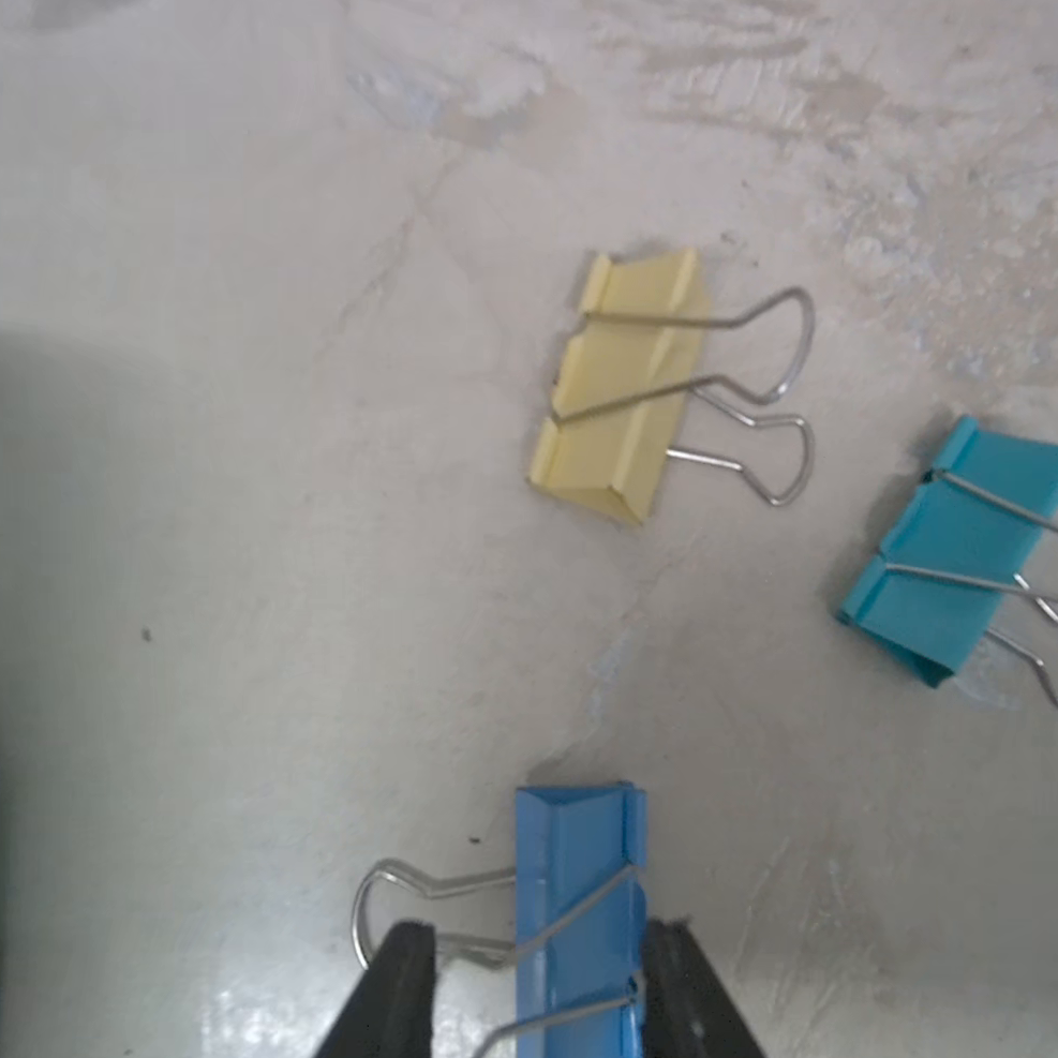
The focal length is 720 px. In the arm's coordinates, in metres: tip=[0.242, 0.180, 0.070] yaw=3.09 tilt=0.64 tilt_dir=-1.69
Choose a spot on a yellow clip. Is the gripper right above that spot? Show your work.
Yellow clip: at (598, 462)
Where the gripper would land: (531, 884)
Error right in the image ≈ 0.013 m
Error up in the image ≈ 0.079 m
Image right, in the arm's axes = (cos(yaw), sin(yaw)) = (cos(3.09), sin(3.09)) = (-0.999, 0.052)
Image up, in the arm's axes = (-sin(yaw), cos(yaw)) = (-0.052, -0.999)
Move = error right · image right + error up · image up = 0.013 · (-0.999, 0.052) + 0.079 · (-0.052, -0.999) = (-0.017, -0.078) m
Goal = tip + move = (0.242, 0.180) + (-0.017, -0.078) = (0.225, 0.102) m
Length of the move = √((-0.017)² + (-0.078)²) = 0.080 m
Lined up (within 0.02 m)? 0.080 ≥ 0.02, so no
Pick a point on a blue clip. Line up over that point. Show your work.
Blue clip: at (941, 574)
Where the gripper would land: (531, 884)
Error right in the image ≈ 0.085 m
Error up in the image ≈ 0.058 m
Image right, in the arm's axes = (cos(yaw), sin(yaw)) = (cos(3.09), sin(3.09)) = (-0.999, 0.052)
Image up, in the arm's axes = (-sin(yaw), cos(yaw)) = (-0.052, -0.999)
Move = error right · image right + error up · image up = 0.085 · (-0.999, 0.052) + 0.058 · (-0.052, -0.999) = (-0.088, -0.054) m
Goal = tip + move = (0.242, 0.180) + (-0.088, -0.054) = (0.154, 0.126) m
Length of the move = √((-0.088)² + (-0.054)²) = 0.103 m
Already lined up (within 0.02 m)? 0.103 ≥ 0.02, so no
